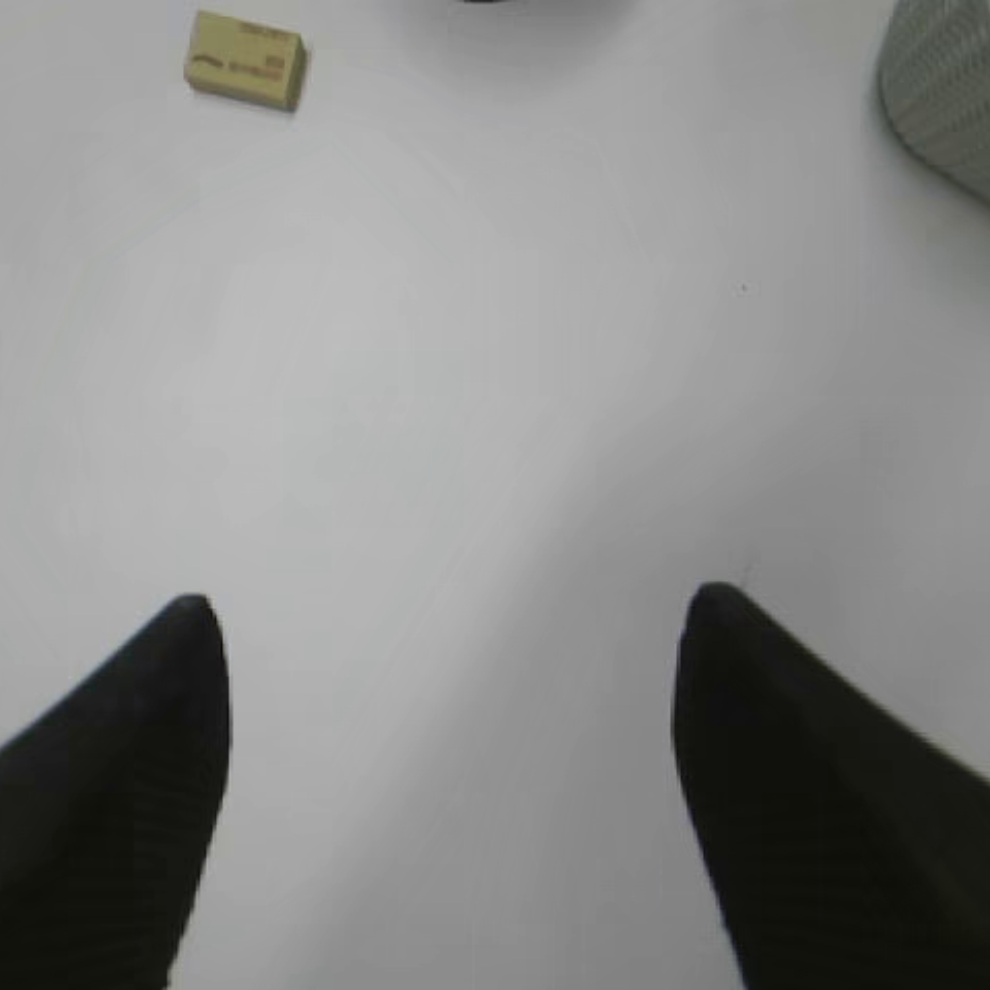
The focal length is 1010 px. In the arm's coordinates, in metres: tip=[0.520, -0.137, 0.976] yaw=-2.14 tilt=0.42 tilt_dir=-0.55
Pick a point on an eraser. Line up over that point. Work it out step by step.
Eraser: at (242, 60)
Going straight down, the gripper lands at: (451, 535)
Error right in the image: about -0.062 m
Error up in the image: about 0.143 m
Image right, in the arm's axes = (cos(yaw), sin(yaw)) = (cos(-2.14), sin(-2.14)) = (-0.539, -0.842)
Image up, in the arm's axes = (-sin(yaw), cos(yaw)) = (0.842, -0.539)
Move = error right * image right + error up * image up = -0.062 * (-0.539, -0.842) + 0.143 * (0.842, -0.539) = (0.154, -0.025) m
Goal = tip + move = (0.520, -0.137) + (0.154, -0.025) = (0.674, -0.162) m
Distance to move = sqrt(0.154^2 + (-0.025)^2) = 0.156 m
Lined up already (within 0.02 m)? 0.156 >= 0.02, so no
